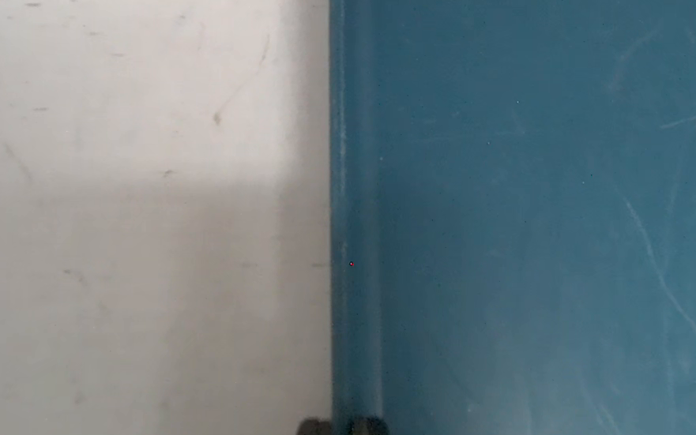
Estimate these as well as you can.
Roughly how far is pixel x=411, y=313 from pixel x=522, y=65 in the actual scene? Roughly is fine. 2 in
Is the gap between the camera and pixel x=257, y=328 smaller than 2 in? (yes/no) No
What's the depth of pixel x=522, y=65 in this frame? Roughly is fine. 4 in
What's the range from the camera to pixel x=184, y=304? Roughly is fine. 4 in
What's the camera depth reading for pixel x=375, y=387? Roughly is fine. 4 in
How far back from the lens is pixel x=24, y=95? Roughly is fine. 4 in
